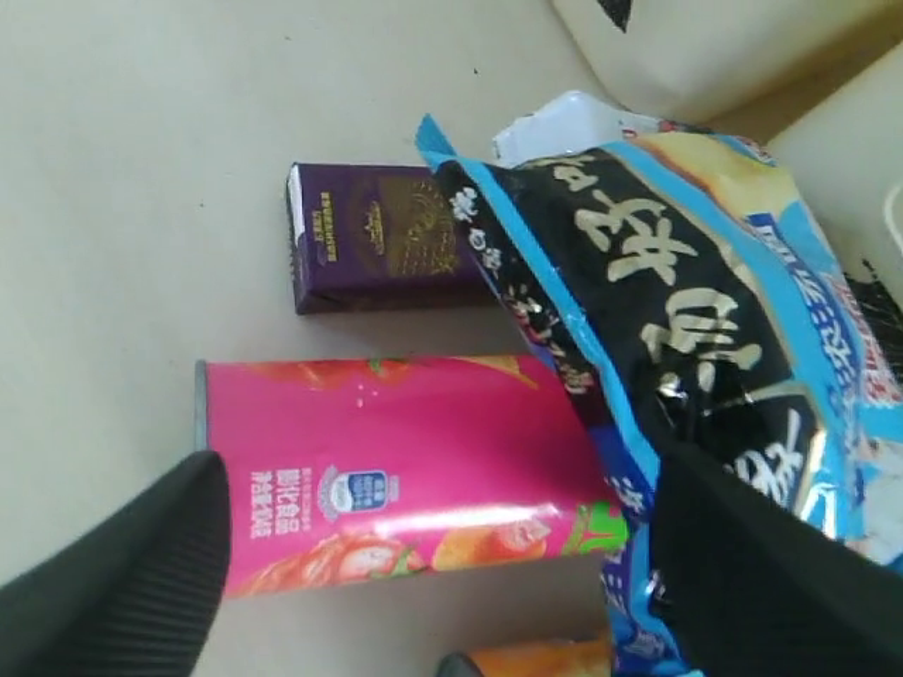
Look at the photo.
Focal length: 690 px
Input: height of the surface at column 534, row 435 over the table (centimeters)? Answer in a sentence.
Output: Its height is 6.4 centimetres.
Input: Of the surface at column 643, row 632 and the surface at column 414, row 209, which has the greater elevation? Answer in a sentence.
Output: The surface at column 643, row 632 is higher.
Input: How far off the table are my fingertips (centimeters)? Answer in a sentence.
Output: I'd estimate 13.7 centimetres.
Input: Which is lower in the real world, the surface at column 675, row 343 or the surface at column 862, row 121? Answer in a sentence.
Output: It's the surface at column 862, row 121.
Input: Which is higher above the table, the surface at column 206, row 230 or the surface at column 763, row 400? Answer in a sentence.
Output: It's the surface at column 763, row 400.
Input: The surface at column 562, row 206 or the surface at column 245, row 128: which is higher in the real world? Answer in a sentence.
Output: The surface at column 562, row 206 is higher.
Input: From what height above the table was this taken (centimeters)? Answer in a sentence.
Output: The camera is at 25.4 centimetres.
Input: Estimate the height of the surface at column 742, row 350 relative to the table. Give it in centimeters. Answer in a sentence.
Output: It's 13.0 centimetres up.
